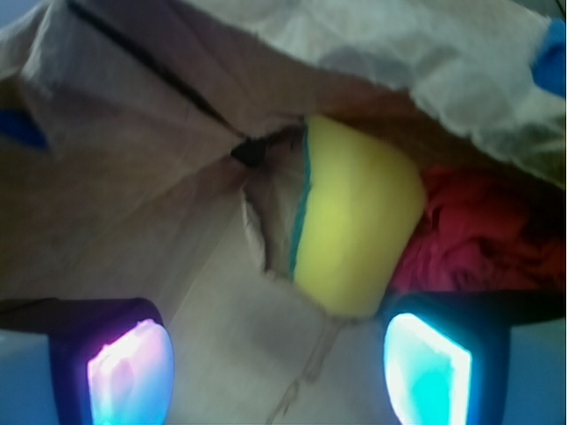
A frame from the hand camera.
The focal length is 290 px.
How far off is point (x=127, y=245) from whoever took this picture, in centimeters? 12.9 centimeters or so.
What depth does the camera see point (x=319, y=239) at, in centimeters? About 9.6 centimeters.
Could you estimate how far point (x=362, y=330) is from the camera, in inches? 4.6 inches from the camera.
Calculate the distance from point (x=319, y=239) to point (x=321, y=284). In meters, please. ~0.015 meters
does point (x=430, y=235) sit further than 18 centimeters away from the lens no
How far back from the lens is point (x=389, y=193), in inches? Its depth is about 3.5 inches.
